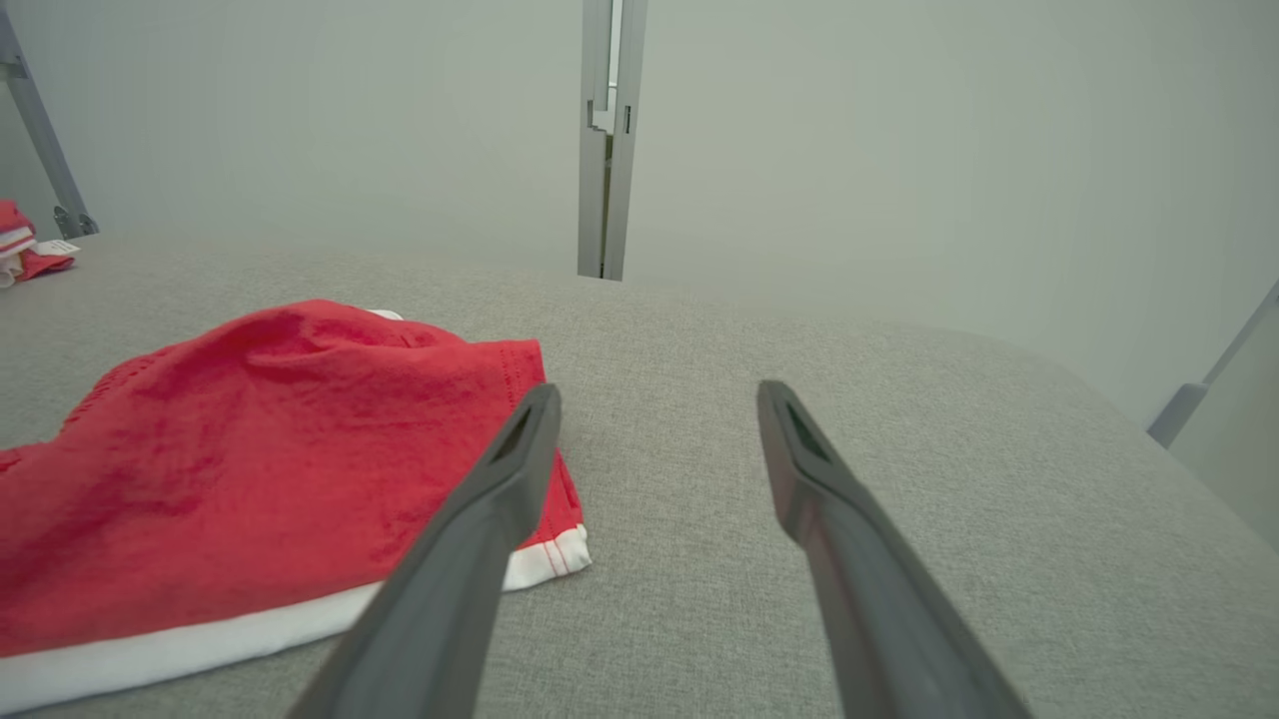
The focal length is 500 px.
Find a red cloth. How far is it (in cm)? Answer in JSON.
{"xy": [233, 490], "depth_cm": 19.8}
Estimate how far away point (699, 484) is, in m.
0.259
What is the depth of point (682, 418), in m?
0.302
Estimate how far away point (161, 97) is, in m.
0.755
